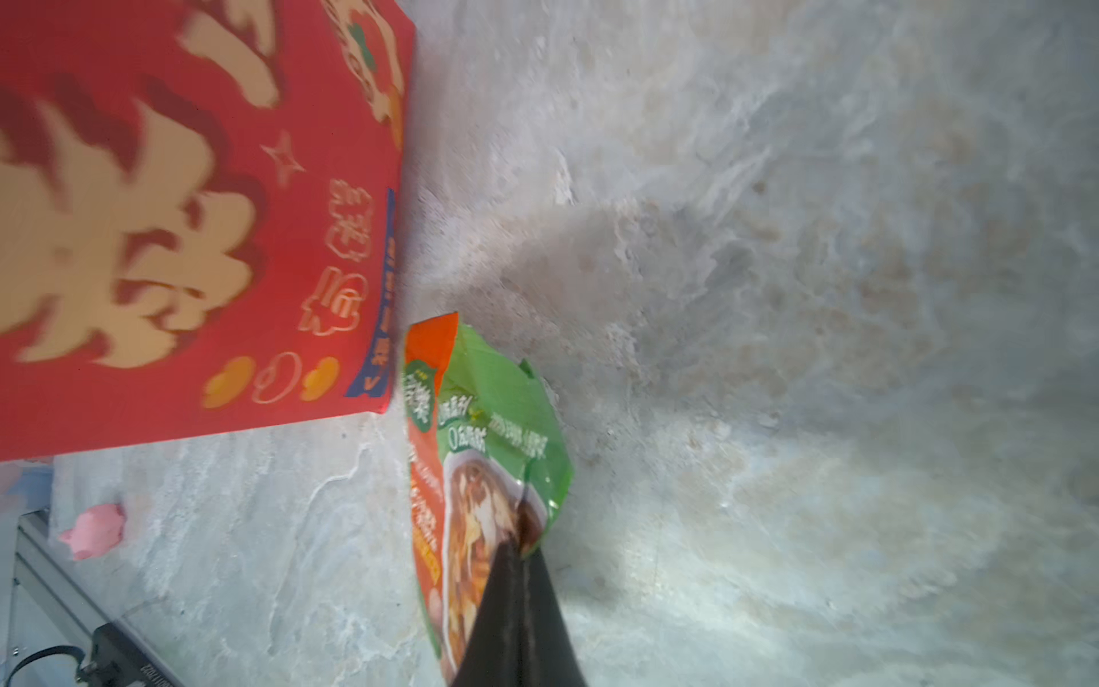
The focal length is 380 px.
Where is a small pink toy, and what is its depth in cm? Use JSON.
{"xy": [93, 535], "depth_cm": 32.8}
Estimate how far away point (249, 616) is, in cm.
27.4
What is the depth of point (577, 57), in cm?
17.8
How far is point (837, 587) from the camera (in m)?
0.139
